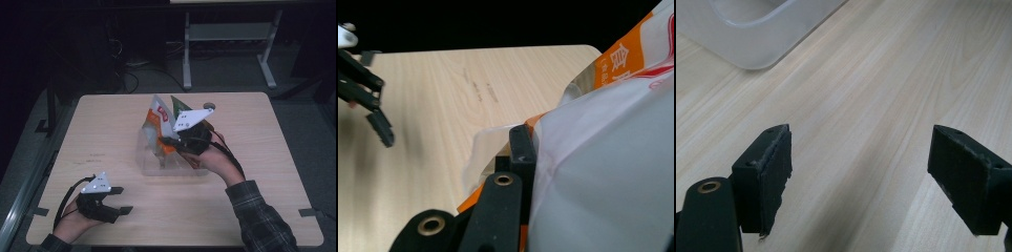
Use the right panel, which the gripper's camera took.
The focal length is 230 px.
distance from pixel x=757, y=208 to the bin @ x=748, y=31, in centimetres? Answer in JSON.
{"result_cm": 11.6}
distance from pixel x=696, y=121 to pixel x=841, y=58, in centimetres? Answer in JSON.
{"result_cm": 12.4}
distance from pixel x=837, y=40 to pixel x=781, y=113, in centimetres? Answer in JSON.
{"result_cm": 9.3}
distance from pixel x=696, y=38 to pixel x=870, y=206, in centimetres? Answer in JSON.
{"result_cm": 18.3}
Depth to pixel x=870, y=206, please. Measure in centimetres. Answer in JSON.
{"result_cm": 14.3}
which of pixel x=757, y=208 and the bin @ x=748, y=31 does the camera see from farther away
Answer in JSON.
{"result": "bin @ x=748, y=31"}
